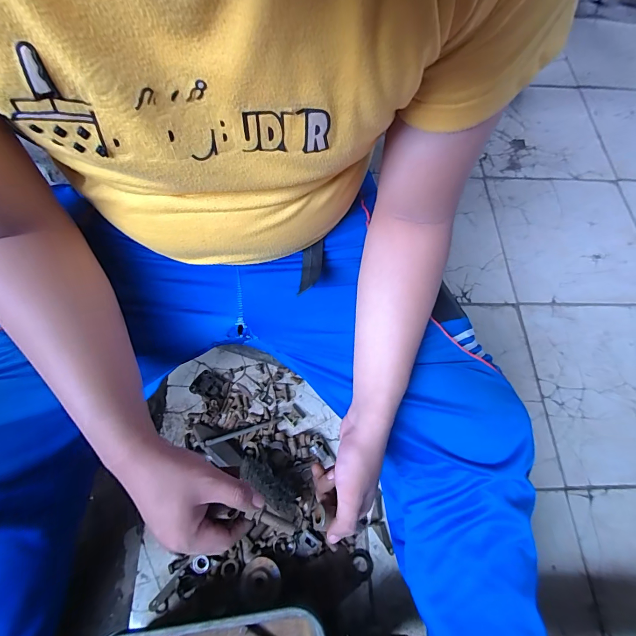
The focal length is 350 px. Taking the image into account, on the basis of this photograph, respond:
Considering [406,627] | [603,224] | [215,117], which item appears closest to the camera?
[215,117]

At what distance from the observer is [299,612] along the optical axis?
0.493 metres

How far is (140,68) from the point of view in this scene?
20.4 cm

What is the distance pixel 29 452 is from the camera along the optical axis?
1.337 feet

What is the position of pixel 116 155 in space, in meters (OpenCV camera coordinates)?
(-0.142, -0.115, 0.247)

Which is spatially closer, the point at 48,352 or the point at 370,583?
the point at 48,352

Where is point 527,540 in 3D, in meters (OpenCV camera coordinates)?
(0.249, 0.265, 0.415)

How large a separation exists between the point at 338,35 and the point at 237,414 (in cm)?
63.7

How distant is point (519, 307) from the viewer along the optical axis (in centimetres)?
83.7

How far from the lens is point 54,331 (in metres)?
0.316

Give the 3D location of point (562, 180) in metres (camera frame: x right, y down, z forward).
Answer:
(0.698, -0.393, 0.996)

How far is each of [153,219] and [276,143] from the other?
15.8cm

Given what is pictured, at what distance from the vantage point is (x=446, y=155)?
312 millimetres

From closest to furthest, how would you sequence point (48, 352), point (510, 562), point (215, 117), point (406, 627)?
point (215, 117), point (48, 352), point (510, 562), point (406, 627)

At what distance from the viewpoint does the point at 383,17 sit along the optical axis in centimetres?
18.9

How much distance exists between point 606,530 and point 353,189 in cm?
77.9

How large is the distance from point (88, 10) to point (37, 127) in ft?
0.280

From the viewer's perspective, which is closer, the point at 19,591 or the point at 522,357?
the point at 19,591

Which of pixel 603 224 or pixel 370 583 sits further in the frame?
pixel 603 224

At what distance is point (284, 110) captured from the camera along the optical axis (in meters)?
0.235

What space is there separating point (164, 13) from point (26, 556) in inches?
23.09

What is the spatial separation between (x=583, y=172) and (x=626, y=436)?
2.401ft

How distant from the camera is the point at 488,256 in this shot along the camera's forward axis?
0.882m
